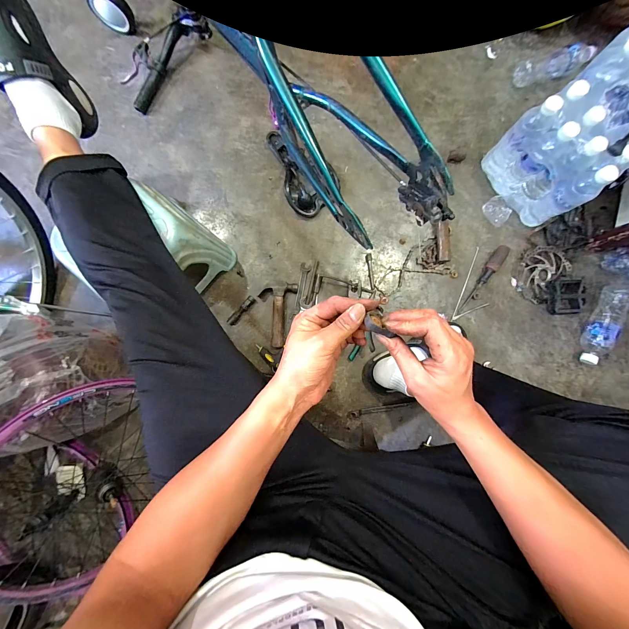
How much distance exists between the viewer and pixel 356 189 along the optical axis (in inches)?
31.15

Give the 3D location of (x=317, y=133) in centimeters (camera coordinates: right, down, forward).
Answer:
(0.7, -51.0, 79.9)

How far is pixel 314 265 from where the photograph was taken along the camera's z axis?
777 mm

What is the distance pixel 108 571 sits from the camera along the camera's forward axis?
0.250 metres

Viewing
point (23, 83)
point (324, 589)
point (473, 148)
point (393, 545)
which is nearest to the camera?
point (324, 589)

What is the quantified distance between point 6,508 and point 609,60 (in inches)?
70.50

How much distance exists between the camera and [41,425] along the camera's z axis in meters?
0.499

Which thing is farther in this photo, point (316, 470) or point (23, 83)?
point (23, 83)

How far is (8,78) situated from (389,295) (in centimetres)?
85.0

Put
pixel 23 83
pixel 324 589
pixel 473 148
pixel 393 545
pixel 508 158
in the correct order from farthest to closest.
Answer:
pixel 473 148, pixel 508 158, pixel 23 83, pixel 393 545, pixel 324 589

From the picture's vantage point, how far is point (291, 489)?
1.155 feet

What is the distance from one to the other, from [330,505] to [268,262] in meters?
0.602

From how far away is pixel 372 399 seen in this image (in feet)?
2.456

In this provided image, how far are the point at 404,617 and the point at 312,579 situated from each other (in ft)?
0.291

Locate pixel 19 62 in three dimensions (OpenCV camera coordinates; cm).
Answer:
(-48.7, -41.6, 46.8)

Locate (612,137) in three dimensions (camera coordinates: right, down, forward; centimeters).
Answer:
(61.0, -36.2, 58.0)

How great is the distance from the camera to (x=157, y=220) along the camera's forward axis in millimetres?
558

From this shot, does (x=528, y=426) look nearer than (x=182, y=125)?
Yes

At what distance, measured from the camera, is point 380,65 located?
1.073 ft

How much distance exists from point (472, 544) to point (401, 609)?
122 mm

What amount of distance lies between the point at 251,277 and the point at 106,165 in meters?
0.374

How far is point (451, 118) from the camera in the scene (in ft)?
2.613
